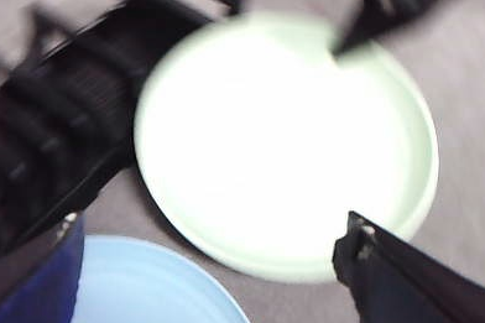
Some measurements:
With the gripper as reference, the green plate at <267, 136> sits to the right.
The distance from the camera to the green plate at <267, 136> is 42.8 cm.
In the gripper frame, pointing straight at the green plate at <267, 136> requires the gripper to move down.
